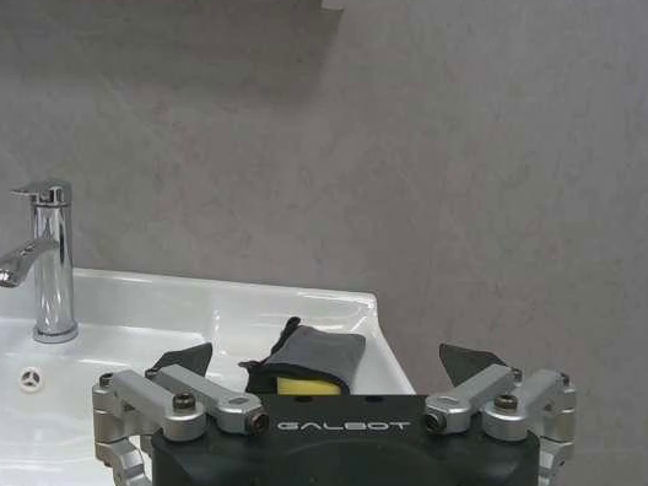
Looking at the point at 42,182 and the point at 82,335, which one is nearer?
the point at 42,182

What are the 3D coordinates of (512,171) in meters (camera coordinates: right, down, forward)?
(0.264, -0.101, 0.680)

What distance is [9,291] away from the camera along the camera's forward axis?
1.969ft

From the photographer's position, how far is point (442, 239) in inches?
27.10

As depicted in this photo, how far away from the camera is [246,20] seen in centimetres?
59.4

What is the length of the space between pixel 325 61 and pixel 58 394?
516 millimetres

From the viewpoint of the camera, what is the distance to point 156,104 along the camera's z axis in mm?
602

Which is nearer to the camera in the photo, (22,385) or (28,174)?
(22,385)

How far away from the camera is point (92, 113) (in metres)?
0.595

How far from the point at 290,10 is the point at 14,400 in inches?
22.37

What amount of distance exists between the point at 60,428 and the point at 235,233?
1.018 feet

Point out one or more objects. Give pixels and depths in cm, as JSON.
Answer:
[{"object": "tap", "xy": [46, 258], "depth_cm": 53.8}, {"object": "towel", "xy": [307, 357], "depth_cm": 51.2}]

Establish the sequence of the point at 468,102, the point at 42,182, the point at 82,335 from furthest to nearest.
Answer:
the point at 468,102 > the point at 82,335 > the point at 42,182

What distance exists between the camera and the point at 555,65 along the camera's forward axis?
65.6 cm

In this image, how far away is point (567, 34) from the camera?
649mm

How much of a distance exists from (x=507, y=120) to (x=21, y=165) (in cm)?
64.9

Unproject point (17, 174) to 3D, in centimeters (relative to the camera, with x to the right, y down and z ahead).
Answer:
(-39.7, -8.8, 59.9)

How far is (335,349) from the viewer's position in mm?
552
